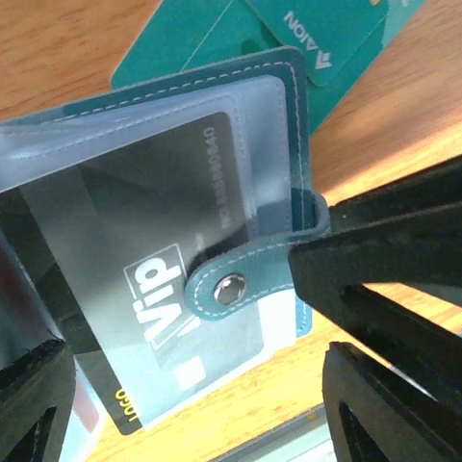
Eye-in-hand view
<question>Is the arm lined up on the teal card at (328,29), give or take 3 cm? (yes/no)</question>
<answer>no</answer>
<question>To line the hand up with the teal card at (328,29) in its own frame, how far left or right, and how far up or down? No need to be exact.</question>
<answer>right: 3 cm, up: 8 cm</answer>
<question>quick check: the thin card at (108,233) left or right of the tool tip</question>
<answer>left</answer>
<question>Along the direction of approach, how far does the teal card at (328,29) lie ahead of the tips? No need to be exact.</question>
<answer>4 cm</answer>
